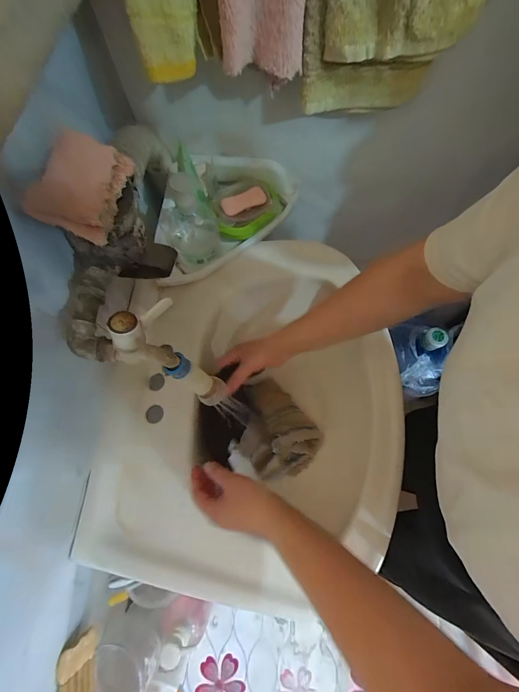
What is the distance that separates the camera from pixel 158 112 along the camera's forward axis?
18.75 inches

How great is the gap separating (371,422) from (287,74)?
502 millimetres

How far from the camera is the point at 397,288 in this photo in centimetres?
36.2

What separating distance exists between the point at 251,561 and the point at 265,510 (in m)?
0.14

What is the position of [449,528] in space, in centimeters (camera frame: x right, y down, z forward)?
(15.1, 14.5, 22.9)

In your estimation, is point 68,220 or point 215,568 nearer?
point 68,220

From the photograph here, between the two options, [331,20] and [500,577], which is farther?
[331,20]

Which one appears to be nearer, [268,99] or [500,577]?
[500,577]

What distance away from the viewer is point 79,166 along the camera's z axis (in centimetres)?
28.1

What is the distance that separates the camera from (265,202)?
1.717ft

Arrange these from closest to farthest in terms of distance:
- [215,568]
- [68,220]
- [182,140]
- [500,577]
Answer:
1. [500,577]
2. [68,220]
3. [215,568]
4. [182,140]

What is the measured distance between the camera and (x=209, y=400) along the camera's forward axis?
15.59 inches

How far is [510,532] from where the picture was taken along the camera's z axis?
0.17 meters

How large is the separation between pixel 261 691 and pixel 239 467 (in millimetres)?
439

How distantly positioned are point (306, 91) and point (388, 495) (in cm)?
57.1

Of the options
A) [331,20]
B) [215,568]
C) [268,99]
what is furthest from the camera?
[268,99]

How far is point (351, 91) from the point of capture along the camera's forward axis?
39.3cm

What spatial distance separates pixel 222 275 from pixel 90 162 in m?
0.28

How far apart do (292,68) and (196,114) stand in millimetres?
199

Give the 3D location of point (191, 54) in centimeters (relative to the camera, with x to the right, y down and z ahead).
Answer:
(-7.8, -33.5, 33.0)

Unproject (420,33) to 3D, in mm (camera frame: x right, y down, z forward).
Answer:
(181, -349, 322)

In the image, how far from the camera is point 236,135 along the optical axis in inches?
19.56

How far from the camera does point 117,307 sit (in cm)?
49.1
